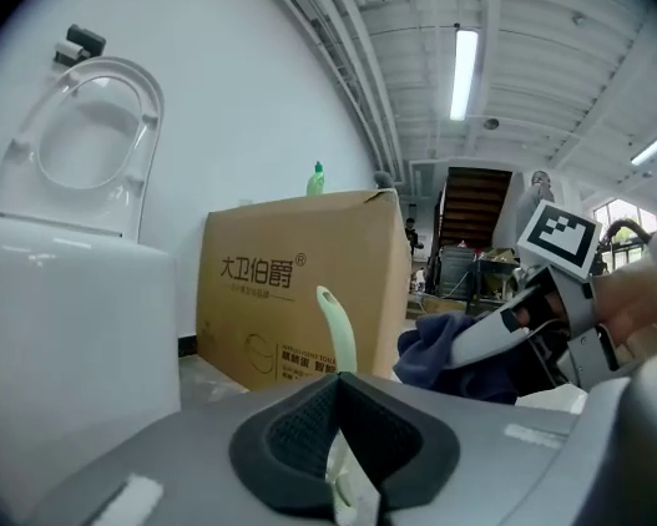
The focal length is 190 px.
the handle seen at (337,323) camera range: 0.2 m
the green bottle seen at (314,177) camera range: 0.7 m
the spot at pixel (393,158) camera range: 2.8 m
